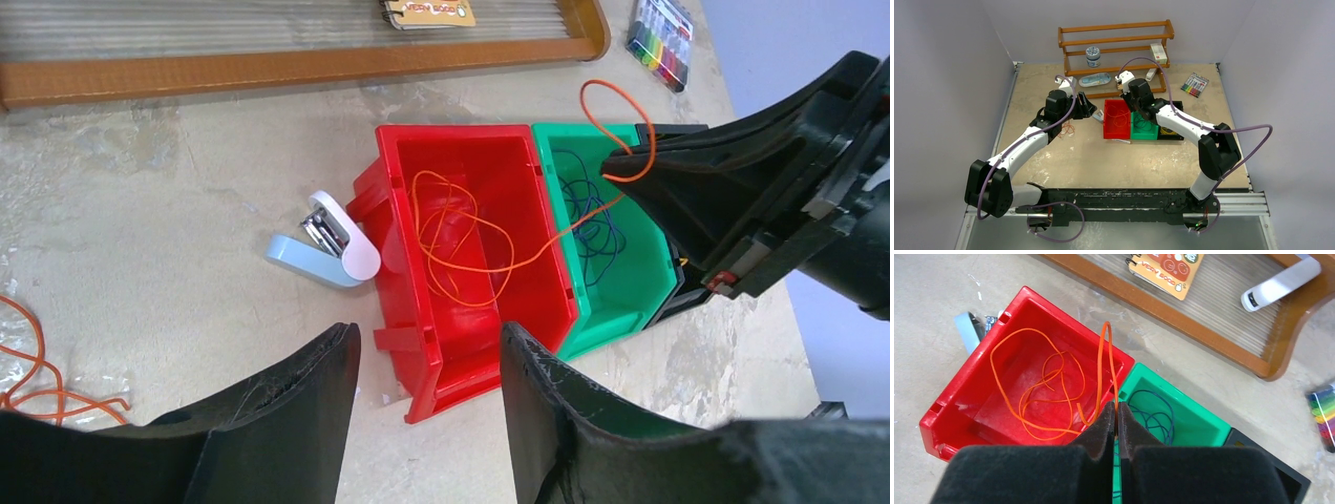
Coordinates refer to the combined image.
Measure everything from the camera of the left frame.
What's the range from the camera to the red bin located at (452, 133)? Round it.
The red bin located at (452, 133) sits 0.28 metres from the camera.
